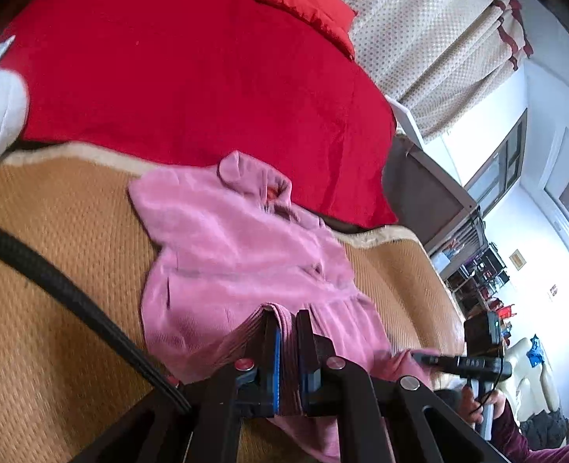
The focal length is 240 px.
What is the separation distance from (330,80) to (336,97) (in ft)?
0.194

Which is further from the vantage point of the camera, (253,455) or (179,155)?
(179,155)

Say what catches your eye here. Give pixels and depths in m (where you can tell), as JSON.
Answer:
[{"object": "woven tan mat", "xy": [31, 325]}, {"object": "pink garment", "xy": [238, 252], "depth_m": 0.284}, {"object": "red blanket", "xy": [207, 82], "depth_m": 0.431}]

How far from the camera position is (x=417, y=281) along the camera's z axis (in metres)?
0.677

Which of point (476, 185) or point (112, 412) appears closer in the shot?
point (112, 412)

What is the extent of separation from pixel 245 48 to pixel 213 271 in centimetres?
53.3

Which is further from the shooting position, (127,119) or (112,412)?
(127,119)

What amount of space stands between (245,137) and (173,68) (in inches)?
9.36

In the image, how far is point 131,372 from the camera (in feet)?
0.443

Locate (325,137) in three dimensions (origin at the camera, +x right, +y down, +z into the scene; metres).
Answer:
(0.117, -0.271, 0.642)

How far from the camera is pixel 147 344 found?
16.0cm

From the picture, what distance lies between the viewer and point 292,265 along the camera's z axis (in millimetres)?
335

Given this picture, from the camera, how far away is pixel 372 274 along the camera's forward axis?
0.604 metres

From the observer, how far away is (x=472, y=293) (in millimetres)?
2538

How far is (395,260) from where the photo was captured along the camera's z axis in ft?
2.414

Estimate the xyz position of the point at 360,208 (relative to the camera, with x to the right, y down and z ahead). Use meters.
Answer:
(0.262, -0.081, 0.798)

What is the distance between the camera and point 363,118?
72.5 cm

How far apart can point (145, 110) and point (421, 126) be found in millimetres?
1484
